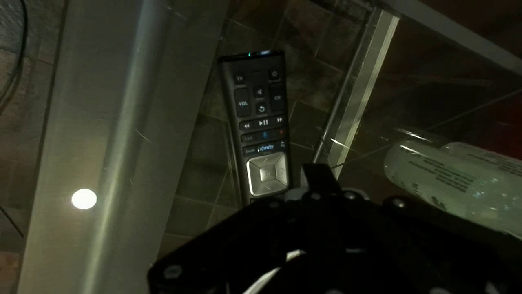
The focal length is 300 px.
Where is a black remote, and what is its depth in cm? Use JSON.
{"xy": [253, 70], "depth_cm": 21.5}
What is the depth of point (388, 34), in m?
0.286
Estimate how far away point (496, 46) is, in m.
0.325
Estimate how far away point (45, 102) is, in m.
0.843
